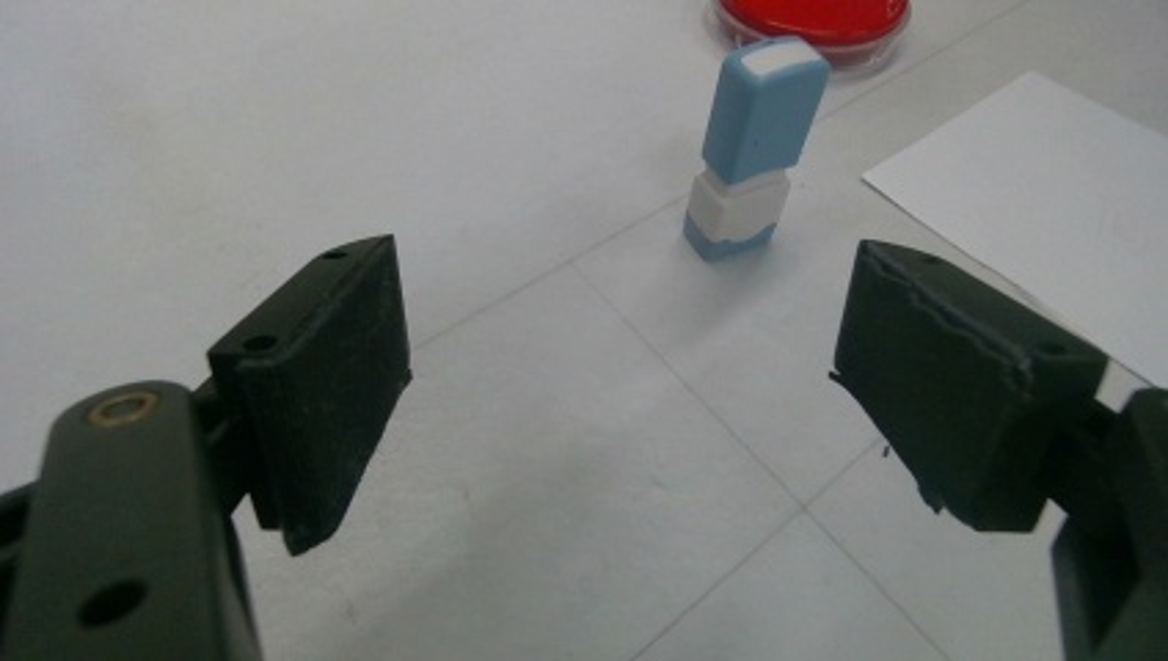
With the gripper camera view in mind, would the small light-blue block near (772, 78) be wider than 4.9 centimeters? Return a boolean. False
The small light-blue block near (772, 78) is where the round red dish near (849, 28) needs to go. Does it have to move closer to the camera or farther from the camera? Closer
